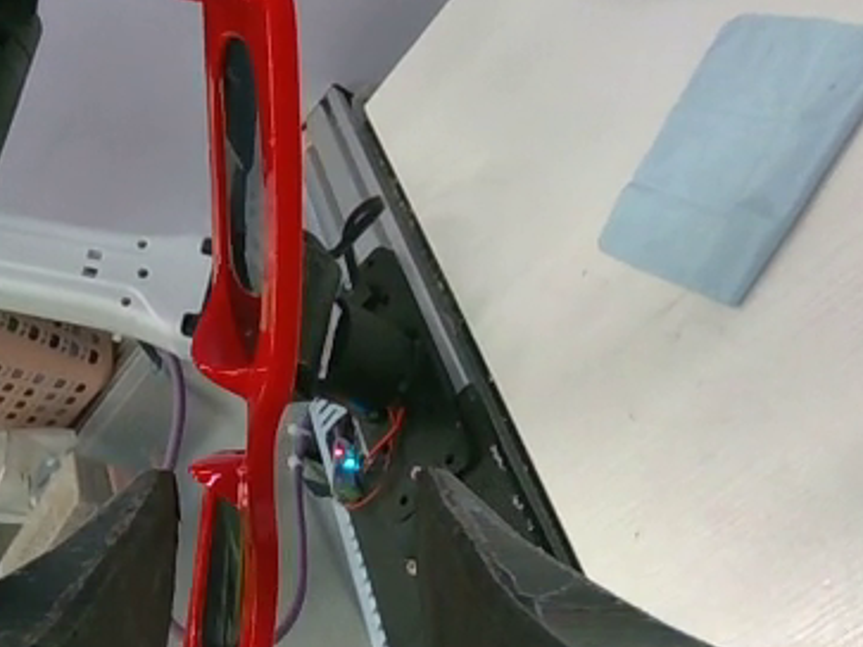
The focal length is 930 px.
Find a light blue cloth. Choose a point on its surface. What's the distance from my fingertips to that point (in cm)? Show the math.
Where the fingertips would meet: pixel (295, 486), depth ≈ 14.9 cm
Light blue cloth: pixel (778, 93), depth ≈ 43.9 cm
Ahead = object depth - fingertip depth = 43.9 - 14.9 = 29.0 cm
Right of the fingertips ≈ 22.7 cm
Down from the fingertips ≈ -15.4 cm
Distance = sqrt(ahead^2 + right^2 + down^2) = sqrt(29.0^2 + 22.7^2 + (-15.4)^2) = 39.9 cm
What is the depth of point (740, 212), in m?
0.434
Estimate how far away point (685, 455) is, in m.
0.421
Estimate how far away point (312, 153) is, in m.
0.782
